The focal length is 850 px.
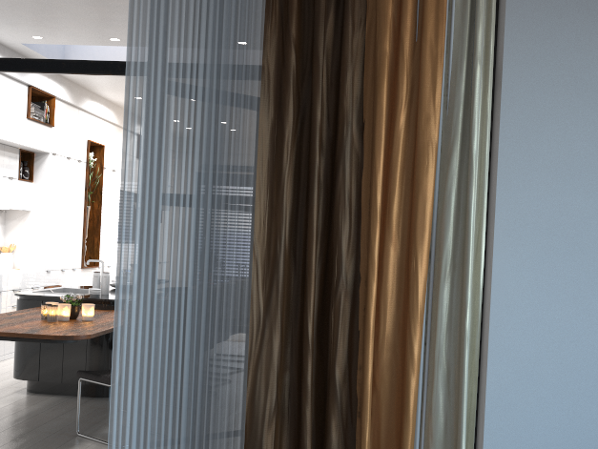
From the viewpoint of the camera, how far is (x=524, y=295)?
3.03 m

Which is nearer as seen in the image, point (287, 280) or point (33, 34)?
point (287, 280)

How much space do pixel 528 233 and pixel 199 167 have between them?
122 centimetres

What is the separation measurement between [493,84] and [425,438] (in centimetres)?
136

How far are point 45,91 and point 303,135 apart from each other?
25.1 ft

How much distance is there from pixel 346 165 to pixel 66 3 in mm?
1390

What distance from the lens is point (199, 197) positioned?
10.3 ft

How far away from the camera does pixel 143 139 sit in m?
3.15

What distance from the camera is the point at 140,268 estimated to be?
315 cm

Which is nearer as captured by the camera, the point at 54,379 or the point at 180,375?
the point at 180,375

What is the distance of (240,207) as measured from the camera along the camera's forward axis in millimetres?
3115

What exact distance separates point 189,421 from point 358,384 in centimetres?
65

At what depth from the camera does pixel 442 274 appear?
2977 mm

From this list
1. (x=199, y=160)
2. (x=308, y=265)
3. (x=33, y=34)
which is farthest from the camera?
(x=33, y=34)

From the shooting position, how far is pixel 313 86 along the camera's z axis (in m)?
2.97

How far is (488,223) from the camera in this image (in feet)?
10.6

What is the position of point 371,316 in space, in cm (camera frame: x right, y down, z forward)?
(25, 32, 293)

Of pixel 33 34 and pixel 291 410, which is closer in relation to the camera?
pixel 291 410

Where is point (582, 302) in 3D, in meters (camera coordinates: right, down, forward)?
(1.01, 0.28, 3.01)

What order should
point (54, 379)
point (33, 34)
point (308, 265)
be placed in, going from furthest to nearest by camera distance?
1. point (54, 379)
2. point (33, 34)
3. point (308, 265)

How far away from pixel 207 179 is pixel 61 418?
161 inches

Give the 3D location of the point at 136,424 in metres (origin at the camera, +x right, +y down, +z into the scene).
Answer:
(-0.60, 0.74, 3.12)

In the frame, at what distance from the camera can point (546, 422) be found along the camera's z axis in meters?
3.02
